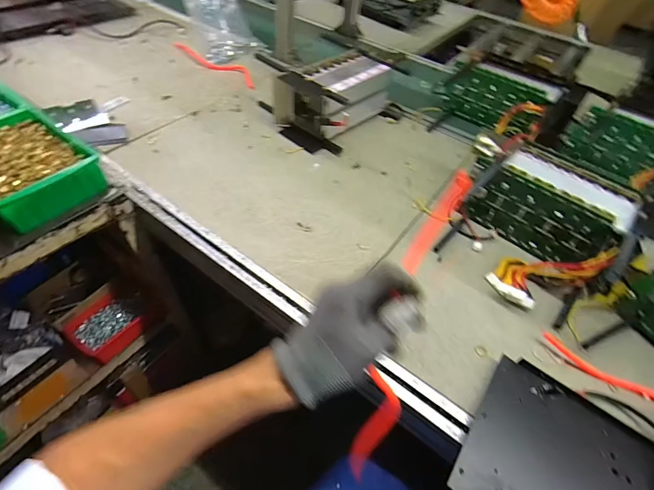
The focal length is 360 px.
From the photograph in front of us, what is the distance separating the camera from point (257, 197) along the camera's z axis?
0.704 meters

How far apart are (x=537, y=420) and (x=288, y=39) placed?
1083 mm

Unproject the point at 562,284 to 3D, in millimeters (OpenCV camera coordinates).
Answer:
(385, 65, 591)

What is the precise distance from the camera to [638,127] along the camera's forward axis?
75.3 centimetres

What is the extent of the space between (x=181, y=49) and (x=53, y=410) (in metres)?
1.008

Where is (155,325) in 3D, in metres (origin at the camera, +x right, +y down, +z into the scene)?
(-0.445, 0.207, 0.917)

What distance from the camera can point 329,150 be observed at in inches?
31.70

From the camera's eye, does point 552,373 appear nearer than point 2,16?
Yes

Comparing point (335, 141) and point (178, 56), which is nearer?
point (335, 141)

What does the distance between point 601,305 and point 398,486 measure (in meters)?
0.446

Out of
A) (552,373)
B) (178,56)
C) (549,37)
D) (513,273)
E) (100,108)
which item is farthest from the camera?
(549,37)

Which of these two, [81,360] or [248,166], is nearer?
[248,166]

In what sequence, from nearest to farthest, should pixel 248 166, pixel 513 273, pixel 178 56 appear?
pixel 513 273 < pixel 248 166 < pixel 178 56

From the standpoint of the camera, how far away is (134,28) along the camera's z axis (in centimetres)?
116.3

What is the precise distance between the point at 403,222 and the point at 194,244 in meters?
0.390

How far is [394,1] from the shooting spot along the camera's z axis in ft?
4.802

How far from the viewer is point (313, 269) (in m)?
0.599

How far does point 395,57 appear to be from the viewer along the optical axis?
859mm

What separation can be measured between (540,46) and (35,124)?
1668 mm

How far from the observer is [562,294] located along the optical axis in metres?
0.615

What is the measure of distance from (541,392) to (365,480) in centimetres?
29.9

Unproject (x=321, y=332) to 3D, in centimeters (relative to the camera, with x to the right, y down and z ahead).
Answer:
(-0.5, 7.0, 28.7)

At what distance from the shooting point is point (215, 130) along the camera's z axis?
0.833 metres
